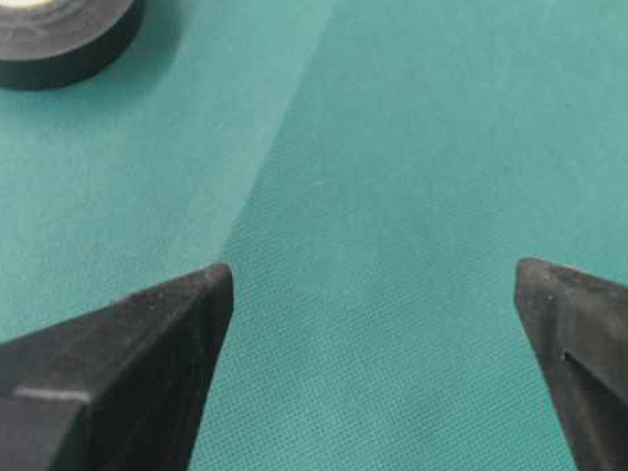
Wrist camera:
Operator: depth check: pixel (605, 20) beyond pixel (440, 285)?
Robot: Yes
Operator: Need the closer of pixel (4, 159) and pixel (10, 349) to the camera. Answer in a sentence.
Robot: Pixel (10, 349) is the nearer one.
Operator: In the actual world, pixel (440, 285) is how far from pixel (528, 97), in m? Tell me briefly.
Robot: approx 0.073 metres
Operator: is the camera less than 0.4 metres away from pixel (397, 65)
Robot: Yes
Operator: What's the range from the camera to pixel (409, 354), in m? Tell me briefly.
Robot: About 0.250 metres.
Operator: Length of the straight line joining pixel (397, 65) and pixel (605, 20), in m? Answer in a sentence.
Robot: I get 0.078 metres.
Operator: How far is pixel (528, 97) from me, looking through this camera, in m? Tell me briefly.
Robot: 0.285 metres, roughly.
